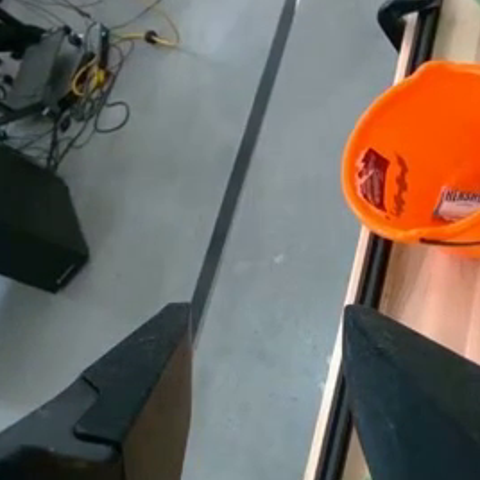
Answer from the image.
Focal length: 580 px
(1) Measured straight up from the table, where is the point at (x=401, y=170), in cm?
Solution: Relative to the table, the height of the point at (x=401, y=170) is 6.0cm.
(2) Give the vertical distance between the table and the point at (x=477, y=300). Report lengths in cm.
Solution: Relative to the table, the height of the point at (x=477, y=300) is 0.0cm.
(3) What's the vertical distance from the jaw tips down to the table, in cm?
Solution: To bring its tips level with the table, the hand must descend 47.3cm.
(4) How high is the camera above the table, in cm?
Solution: The lens's height over the table is 56.1cm.
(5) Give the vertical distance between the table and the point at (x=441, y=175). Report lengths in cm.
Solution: Measured up from the table, the point at (x=441, y=175) is at 2.2cm.
